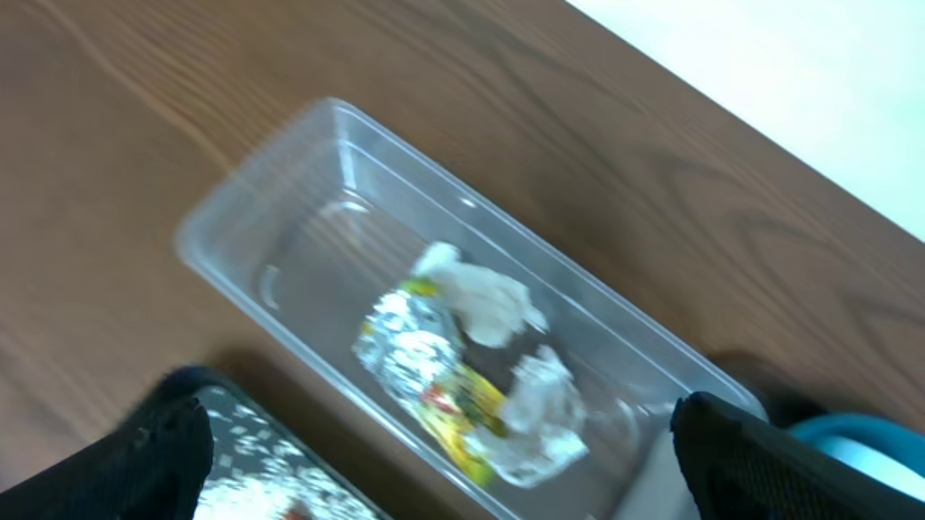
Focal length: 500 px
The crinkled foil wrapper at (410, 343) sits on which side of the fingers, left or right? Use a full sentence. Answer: For alignment with the crinkled foil wrapper at (410, 343), the direction of travel is left.
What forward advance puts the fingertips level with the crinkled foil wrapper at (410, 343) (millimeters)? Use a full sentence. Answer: Counting only the direction the gripper points, the crinkled foil wrapper at (410, 343) is ahead of the jaw tips by 183 mm.
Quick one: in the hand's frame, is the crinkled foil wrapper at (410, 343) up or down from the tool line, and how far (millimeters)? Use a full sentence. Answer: The gripper's vertical error to the crinkled foil wrapper at (410, 343), expressed in its own frame, is 121 mm down.
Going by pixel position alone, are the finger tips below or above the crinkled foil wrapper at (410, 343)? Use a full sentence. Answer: In the picture, the finger tips are below the crinkled foil wrapper at (410, 343).
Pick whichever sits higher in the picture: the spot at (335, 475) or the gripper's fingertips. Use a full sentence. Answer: In the picture, the gripper's fingertips appear higher than the spot at (335, 475).
